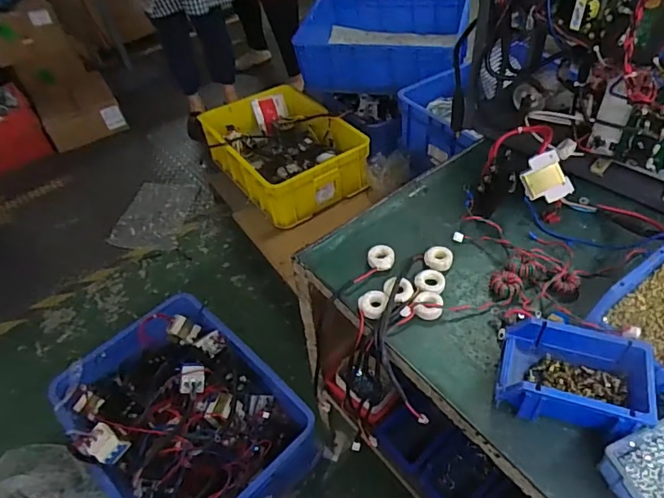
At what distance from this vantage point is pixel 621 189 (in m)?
0.803

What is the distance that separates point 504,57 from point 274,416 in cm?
104.2

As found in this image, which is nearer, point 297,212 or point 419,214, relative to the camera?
point 419,214

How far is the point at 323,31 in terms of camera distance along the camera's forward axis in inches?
75.43

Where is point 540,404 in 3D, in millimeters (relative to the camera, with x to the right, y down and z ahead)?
(233, 173, 519)

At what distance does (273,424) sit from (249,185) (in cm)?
88.2

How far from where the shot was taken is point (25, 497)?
1.305 meters

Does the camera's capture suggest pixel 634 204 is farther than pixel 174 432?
No

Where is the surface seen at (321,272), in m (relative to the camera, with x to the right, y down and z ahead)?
(-0.015, 0.036, 0.761)

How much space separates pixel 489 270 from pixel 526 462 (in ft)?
0.944

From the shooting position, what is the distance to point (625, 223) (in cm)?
73.8

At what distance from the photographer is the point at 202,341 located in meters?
1.424

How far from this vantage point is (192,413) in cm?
128.4

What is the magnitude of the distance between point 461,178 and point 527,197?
136 millimetres

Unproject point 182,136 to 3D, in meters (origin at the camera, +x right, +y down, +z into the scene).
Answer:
(-0.738, -0.560, 2.469)

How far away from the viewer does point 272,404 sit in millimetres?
1349

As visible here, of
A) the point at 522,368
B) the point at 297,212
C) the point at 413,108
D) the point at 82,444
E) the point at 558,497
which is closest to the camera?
the point at 558,497

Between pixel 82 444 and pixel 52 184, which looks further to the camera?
pixel 52 184

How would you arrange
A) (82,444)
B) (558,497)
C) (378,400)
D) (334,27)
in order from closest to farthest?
1. (558,497)
2. (378,400)
3. (82,444)
4. (334,27)

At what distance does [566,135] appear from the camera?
0.846 meters

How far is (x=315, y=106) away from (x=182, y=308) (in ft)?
3.608

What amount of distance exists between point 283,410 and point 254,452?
0.447ft

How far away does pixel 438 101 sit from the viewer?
1599 mm
